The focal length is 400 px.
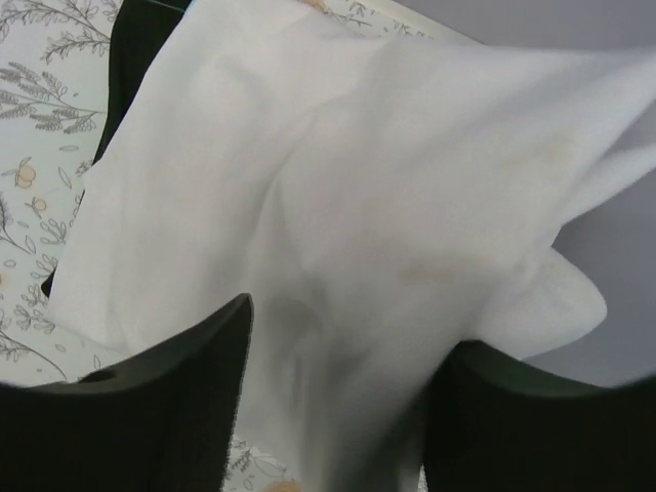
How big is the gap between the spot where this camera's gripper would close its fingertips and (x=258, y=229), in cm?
5.9

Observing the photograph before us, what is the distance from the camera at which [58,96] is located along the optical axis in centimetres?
24.6

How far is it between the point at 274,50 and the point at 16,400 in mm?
197

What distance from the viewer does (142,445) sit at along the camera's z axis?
6.3cm

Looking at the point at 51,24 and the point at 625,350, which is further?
the point at 625,350

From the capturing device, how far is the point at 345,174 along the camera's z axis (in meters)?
0.156

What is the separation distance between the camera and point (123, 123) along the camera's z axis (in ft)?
0.686

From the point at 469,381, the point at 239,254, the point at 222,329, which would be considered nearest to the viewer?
the point at 469,381

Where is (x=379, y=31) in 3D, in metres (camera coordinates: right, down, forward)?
(0.035, -0.151, 0.275)

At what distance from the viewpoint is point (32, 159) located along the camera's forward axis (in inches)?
9.72

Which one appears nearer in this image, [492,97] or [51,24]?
[492,97]

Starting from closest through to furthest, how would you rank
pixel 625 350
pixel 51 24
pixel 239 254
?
pixel 239 254 < pixel 51 24 < pixel 625 350

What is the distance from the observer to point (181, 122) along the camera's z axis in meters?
0.205

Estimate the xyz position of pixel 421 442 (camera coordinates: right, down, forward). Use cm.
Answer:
(2.6, 5.3, 11.1)

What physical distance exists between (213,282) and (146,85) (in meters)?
0.108

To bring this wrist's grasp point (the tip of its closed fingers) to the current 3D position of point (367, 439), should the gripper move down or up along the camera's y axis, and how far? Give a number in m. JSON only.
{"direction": "down", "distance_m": 0.035}

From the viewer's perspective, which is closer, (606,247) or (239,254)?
(239,254)

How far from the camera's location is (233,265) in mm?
197

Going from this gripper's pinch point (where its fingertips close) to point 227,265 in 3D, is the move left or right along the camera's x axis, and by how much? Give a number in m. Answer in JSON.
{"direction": "left", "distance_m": 0.048}

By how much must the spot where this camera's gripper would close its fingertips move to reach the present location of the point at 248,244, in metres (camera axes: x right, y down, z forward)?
(-0.037, -0.022, 0.045)

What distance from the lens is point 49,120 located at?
24.6cm

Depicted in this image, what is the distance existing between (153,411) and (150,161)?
0.172 metres

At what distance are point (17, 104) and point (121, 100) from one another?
0.077m

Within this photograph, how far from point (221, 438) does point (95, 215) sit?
0.525ft

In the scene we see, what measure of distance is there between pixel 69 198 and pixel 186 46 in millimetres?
126

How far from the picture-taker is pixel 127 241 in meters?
0.209

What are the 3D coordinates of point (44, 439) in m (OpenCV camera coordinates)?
(-0.033, 0.022, 0.046)
